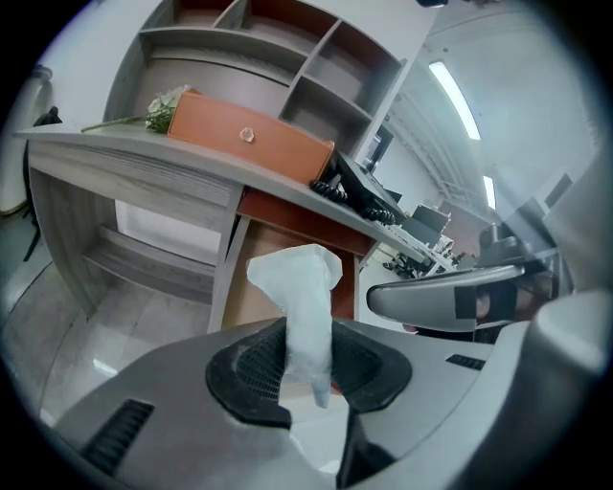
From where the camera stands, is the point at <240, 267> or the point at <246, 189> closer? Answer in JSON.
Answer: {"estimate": "point at <246, 189>"}
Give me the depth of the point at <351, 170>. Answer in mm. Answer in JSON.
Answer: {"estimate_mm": 216}
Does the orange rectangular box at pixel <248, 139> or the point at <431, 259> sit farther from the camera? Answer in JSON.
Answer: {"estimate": "point at <431, 259>"}
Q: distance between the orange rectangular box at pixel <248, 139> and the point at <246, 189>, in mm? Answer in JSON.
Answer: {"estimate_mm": 80}
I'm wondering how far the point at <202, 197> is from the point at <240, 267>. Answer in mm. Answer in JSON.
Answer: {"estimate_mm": 106}
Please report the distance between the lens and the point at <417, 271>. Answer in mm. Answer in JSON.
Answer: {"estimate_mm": 2487}
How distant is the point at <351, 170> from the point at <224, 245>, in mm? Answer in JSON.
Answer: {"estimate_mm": 222}
